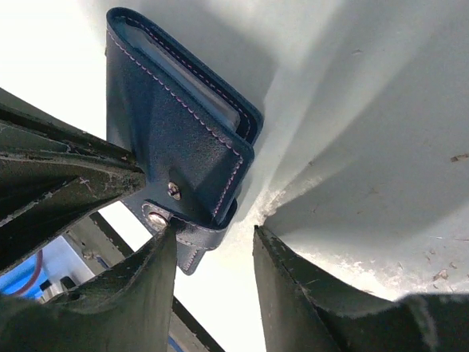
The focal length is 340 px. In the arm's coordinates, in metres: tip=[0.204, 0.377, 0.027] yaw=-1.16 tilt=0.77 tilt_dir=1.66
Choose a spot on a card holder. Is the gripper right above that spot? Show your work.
Card holder: at (183, 121)
Spot straight below the gripper: (214, 232)
Error right in the picture ≈ -0.009 m
Error up in the picture ≈ 0.051 m
Picture right, in the arm's axes = (cos(yaw), sin(yaw)) = (cos(-1.16), sin(-1.16)) = (0.399, -0.917)
Picture up, in the arm's axes = (-sin(yaw), cos(yaw)) = (0.917, 0.399)
Move = error right × picture right + error up × picture up = -0.009 × (0.399, -0.917) + 0.051 × (0.917, 0.399) = (0.043, 0.029) m
Goal = tip + move = (0.204, 0.377) + (0.043, 0.029) = (0.247, 0.406) m
Distance to move = √(0.043² + 0.029²) = 0.052 m
Lined up (within 0.02 m)? 0.052 ≥ 0.02, so no
